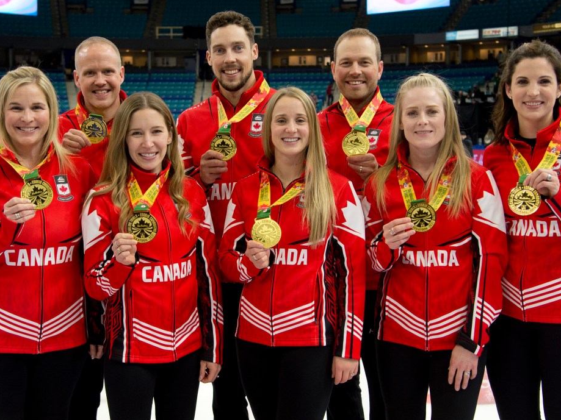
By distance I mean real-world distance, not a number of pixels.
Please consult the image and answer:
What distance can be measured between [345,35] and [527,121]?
1.12 meters

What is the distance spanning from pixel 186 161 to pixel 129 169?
69 centimetres

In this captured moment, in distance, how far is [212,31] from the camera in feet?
10.4

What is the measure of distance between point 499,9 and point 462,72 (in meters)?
4.01

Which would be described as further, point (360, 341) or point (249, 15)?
point (249, 15)

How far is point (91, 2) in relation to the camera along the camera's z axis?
31775mm

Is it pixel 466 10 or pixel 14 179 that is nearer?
pixel 14 179

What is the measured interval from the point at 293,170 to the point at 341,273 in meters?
0.49

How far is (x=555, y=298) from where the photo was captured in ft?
7.72

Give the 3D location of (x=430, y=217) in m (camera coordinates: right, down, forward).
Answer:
(0.59, 0.03, 2.29)

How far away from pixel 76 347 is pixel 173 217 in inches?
26.5

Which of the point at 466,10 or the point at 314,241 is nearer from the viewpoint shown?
the point at 314,241

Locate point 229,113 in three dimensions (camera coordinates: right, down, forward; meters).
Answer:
(-0.28, -0.53, 3.12)

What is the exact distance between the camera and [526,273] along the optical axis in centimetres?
239

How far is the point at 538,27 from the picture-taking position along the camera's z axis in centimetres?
2604

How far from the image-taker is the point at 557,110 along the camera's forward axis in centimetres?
255

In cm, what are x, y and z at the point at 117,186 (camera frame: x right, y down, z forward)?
(-68, -10, 234)

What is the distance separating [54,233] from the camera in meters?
2.23

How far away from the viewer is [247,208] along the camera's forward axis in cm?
245

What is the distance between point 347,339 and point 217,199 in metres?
1.09

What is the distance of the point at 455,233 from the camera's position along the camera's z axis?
2.32 metres
